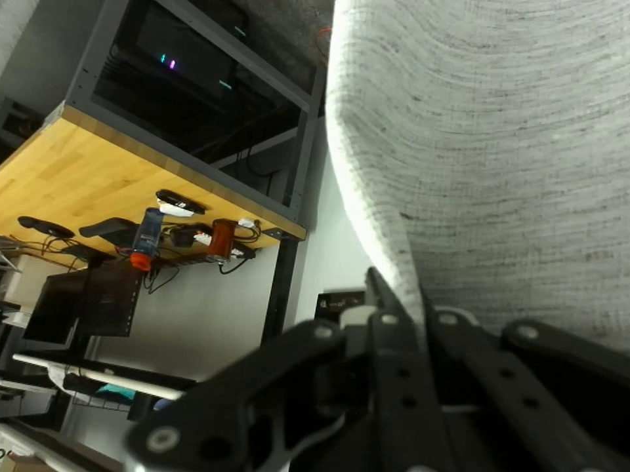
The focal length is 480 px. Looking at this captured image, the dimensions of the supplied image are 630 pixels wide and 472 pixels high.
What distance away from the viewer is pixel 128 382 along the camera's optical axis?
1.79 metres

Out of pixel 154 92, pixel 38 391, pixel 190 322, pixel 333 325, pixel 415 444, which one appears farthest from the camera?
pixel 38 391

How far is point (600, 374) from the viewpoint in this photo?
0.11 meters

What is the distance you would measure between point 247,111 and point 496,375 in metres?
2.36

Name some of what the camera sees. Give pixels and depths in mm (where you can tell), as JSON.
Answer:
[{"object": "wooden desk", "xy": [94, 164], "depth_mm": 1630}, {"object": "curtain", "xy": [534, 164]}]

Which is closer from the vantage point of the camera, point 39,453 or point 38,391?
point 39,453

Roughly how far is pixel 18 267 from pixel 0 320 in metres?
0.62

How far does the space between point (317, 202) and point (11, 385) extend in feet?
9.63

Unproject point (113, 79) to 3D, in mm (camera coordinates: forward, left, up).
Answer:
(1753, 744, 577)

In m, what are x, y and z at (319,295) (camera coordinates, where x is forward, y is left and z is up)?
(1.849, -0.018, -0.231)

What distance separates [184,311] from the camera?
2.55 meters

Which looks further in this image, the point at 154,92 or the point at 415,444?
the point at 154,92

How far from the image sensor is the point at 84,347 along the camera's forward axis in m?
3.28

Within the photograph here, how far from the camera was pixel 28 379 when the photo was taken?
3.44m

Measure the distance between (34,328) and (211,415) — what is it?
366.5cm

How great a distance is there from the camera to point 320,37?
2.06m

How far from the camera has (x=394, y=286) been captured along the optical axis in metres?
0.14

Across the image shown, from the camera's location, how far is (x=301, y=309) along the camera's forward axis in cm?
190.0
